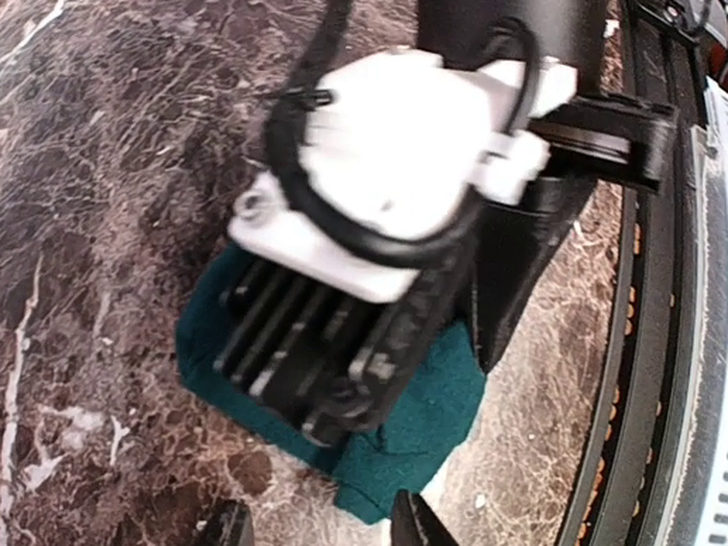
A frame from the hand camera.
Question: How far ahead, along the approach direction, is the dark teal-green fabric sock at (x=397, y=457) from the gripper fingers?
(1) 82 millimetres
(2) 46 millimetres
(3) 146 millimetres
Answer: 2

Question: so is the dark teal-green fabric sock at (x=397, y=457) left of the tool tip or what
(1) No
(2) Yes
Answer: 1

